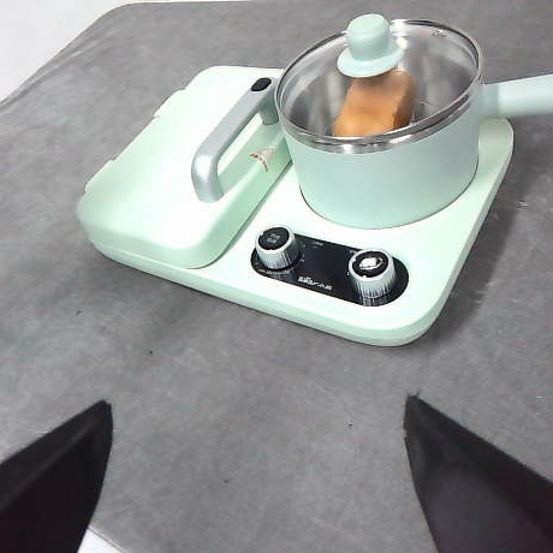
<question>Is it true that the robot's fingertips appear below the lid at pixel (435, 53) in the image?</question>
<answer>yep</answer>
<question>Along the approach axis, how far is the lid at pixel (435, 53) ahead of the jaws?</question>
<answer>about 36.1 cm</answer>
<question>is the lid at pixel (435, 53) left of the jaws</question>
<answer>nope</answer>
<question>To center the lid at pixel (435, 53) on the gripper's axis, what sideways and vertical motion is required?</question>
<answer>right 14.0 cm; up 8.8 cm</answer>
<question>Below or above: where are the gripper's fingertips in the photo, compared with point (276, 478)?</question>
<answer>above</answer>
